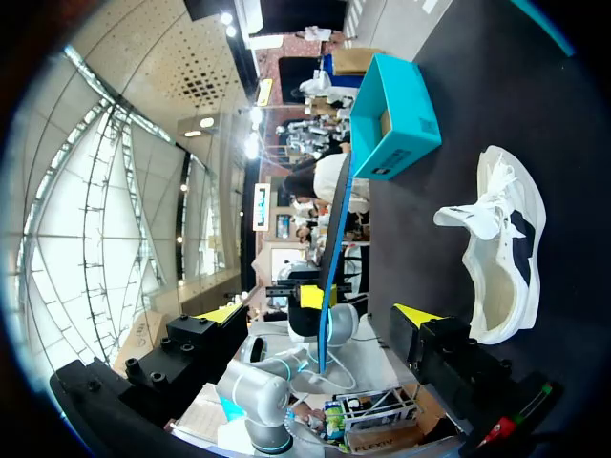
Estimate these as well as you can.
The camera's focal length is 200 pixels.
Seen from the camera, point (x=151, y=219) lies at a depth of 12.0 ft.
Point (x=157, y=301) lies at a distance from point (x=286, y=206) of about 15.1 ft.
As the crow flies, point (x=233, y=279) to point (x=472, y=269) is 23.6 ft.
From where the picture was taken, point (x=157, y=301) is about 11.9 ft away.
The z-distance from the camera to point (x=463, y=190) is 1.1 ft.
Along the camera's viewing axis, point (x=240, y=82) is 14.3 ft out.
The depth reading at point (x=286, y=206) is 19.5 ft.
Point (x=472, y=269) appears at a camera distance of 0.7 ft.
